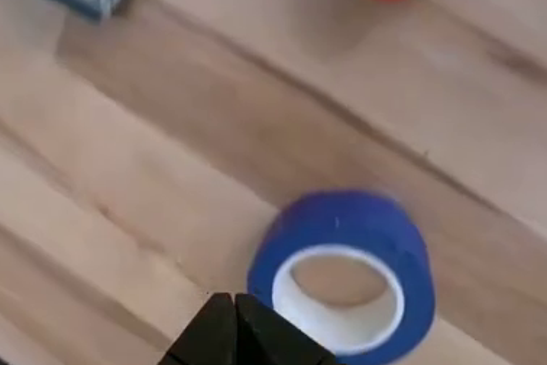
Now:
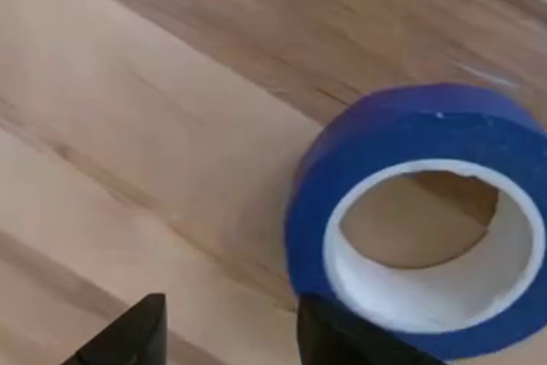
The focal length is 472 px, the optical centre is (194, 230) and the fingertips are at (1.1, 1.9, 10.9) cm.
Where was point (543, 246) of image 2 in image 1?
[402, 307]
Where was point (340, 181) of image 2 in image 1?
[286, 251]
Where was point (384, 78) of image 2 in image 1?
[318, 183]
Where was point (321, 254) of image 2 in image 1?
[271, 294]
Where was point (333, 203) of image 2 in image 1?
[279, 263]
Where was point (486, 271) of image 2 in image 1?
[375, 316]
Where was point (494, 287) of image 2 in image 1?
[378, 326]
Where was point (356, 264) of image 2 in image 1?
[298, 300]
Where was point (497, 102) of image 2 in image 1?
[379, 209]
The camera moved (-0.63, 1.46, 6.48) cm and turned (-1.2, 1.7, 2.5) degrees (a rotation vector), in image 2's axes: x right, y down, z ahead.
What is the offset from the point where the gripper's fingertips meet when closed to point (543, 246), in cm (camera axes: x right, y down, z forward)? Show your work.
In image 1: (402, 307)
Lens distortion: small
Without the rotation = (402, 307) rotated by (1.2, -1.7, -2.5) degrees = (388, 287)
Shift in x = 388 − 543 = -155 px
Pixels from centre = 388 − 194 = 194 px
Depth = (focal length × move right − pixels from centre × move ahead) / shift = (472 × (-0.63) − 194 × 6.48) / (-155) = (-297.36 − 1257.12) / (-155) = -1554.48 / (-155) = 10.0 cm
Right of the camera = (x − centre x) × depth / focal length = (543 − 194) × 10.0 / 472 = 7.4 cm
Down from the camera = (y − centre y) × depth / focal length = (246 − 230) × 10.0 / 472 = 0.3 cm
Offset = (right, down, depth) − fingertips = (7.4, 0.3, 10.0) − (1.1, 1.9, 10.9) = (6.3, -1.6, -0.9) cm
Would closing now pinch that exact spot? no
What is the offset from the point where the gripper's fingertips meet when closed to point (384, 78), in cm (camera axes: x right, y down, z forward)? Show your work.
In image 1: (318, 183)
Lens distortion: small
Without the rotation = (318, 183) rotated by (1.2, -1.7, -2.5) degrees = (301, 168)
Shift in y = 168 − 78 = 90 px
Pixels from centre = 168 − 230 = -62 px
Depth = (focal length × move down − pixels from centre × move ahead) / shift = (472 × 1.46 − (-62) × 6.48) / 90 = (689.12 − (-401.76)) / 90 = 1090.88 / 90 = 12.1 cm
Right of the camera = (x − centre x) × depth / focal length = (384 − 194) × 12.1 / 472 = 4.9 cm
Down from the camera = (y − centre y) × depth / focal length = (78 − 230) × 12.1 / 472 = -3.9 cm
Offset = (right, down, depth) − fingertips = (4.9, -3.9, 12.1) − (1.1, 1.9, 10.9) = (3.8, -5.8, 1.2) cm
Would closing now pinch that exact spot? no
